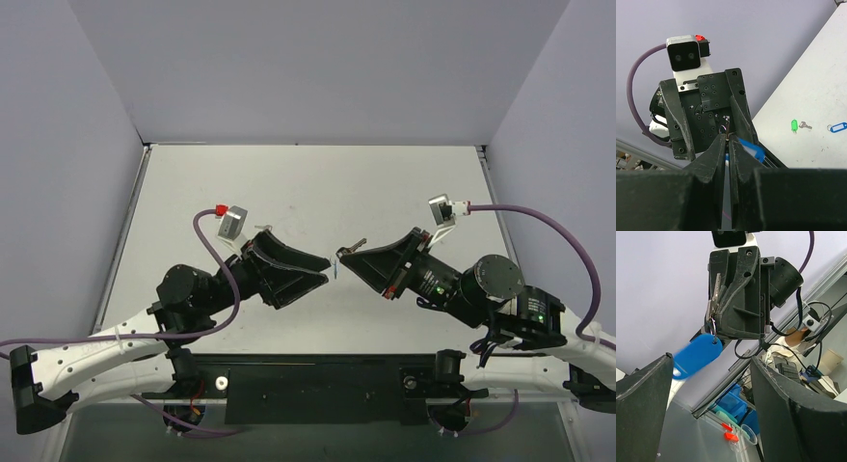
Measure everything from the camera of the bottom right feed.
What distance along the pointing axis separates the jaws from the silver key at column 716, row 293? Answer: 6.5 centimeters
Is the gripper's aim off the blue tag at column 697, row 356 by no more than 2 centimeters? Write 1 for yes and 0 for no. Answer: 1
